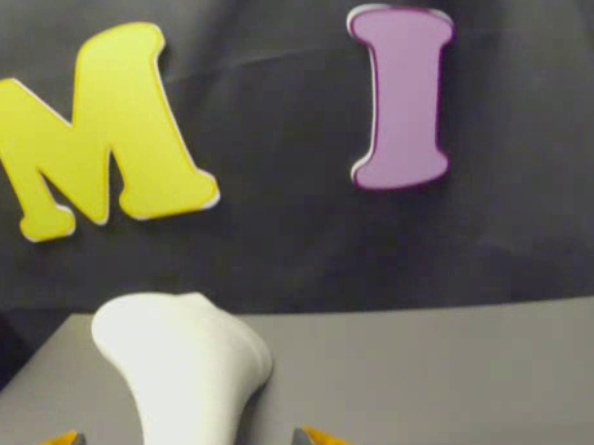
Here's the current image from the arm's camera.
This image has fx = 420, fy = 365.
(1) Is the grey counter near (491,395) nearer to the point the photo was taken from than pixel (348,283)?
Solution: Yes
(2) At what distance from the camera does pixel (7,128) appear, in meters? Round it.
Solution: 0.51
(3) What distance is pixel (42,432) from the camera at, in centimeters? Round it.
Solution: 21
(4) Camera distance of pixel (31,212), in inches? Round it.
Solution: 22
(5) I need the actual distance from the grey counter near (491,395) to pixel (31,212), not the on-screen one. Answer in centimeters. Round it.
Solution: 65
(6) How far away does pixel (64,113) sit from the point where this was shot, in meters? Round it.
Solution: 0.51
